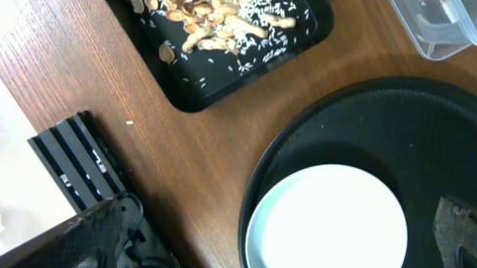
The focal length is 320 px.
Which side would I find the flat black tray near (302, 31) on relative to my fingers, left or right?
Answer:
Right.
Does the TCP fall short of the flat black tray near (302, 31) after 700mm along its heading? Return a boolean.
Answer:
False
